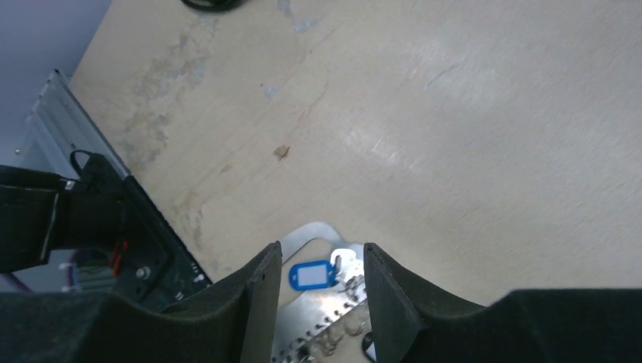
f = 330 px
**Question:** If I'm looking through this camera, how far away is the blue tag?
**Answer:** 10.5 inches

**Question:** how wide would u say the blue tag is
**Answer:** 0.9 inches

